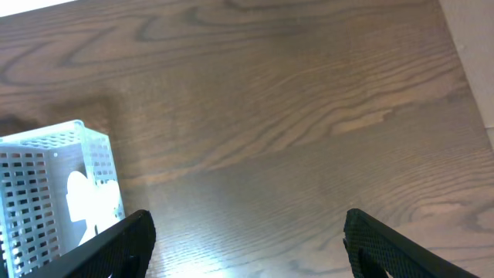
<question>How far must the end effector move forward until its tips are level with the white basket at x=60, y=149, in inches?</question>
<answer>The white basket at x=60, y=149 is 11 inches ahead.</answer>
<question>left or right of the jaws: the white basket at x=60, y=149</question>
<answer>Left, that's it.</answer>
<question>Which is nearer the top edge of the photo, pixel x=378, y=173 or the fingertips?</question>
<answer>Pixel x=378, y=173 is nearer the top of the photo than the fingertips.</answer>
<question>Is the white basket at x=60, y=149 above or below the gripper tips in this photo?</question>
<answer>The white basket at x=60, y=149 appears above the gripper tips in the photo.</answer>
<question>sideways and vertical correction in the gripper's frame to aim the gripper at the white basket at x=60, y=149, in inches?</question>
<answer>Go 12 inches to the left and 5 inches down.</answer>
